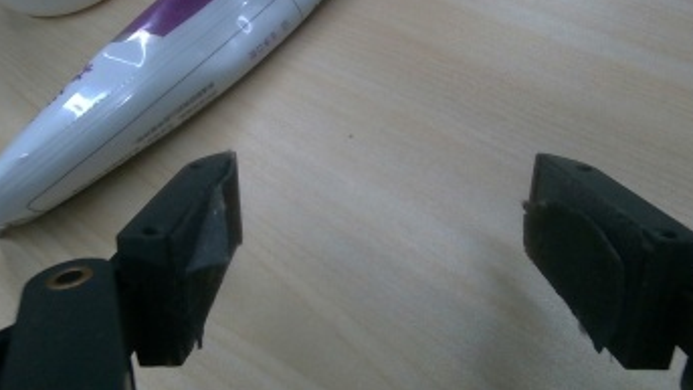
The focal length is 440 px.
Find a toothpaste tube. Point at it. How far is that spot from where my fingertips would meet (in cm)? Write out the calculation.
Where the fingertips would meet: at (377, 175), depth ≈ 11.2 cm
Toothpaste tube: at (237, 3), depth ≈ 14.7 cm
Forward = object depth − fingertip depth = 14.7 − 11.2 = 3.5 cm
Right of the fingertips ≈ -4.4 cm
Down from the fingertips ≈ -5.6 cm
Distance = √(forward² + right² + down²) = √(3.5² + (-4.4)² + (-5.6)²) = 7.9 cm
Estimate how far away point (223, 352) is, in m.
0.117
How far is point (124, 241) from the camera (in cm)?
6.4
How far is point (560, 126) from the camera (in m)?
0.138
